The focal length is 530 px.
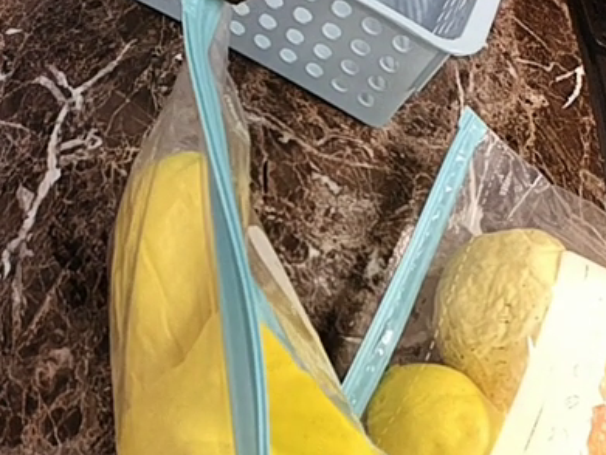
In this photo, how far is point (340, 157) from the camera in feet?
0.885

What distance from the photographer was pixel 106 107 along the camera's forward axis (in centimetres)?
24.6

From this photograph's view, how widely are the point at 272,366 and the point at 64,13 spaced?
0.239 m

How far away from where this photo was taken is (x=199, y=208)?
0.539ft

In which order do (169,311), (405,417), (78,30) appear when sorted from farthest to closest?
(78,30) → (405,417) → (169,311)

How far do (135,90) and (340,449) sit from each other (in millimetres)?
206

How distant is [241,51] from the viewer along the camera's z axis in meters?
0.267

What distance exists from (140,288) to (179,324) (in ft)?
0.066

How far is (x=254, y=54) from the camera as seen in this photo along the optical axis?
26.6 cm

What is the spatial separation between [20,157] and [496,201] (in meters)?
0.227

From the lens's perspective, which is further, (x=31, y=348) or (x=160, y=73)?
(x=160, y=73)

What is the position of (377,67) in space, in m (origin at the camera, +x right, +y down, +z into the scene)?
(0.034, -0.072, 0.231)

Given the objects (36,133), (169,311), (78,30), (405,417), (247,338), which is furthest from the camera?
(78,30)

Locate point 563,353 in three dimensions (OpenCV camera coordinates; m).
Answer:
(0.102, 0.049, 0.186)

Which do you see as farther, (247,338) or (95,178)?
(95,178)

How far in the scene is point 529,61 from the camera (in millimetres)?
339

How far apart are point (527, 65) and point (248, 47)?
20.0 centimetres

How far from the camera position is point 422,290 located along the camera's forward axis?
22.6 centimetres

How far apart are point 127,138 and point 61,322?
0.093m

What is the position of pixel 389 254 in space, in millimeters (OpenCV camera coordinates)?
(43, 13, 259)

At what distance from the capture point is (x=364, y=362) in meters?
0.206

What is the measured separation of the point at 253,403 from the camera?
0.100m

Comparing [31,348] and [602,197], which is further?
[602,197]
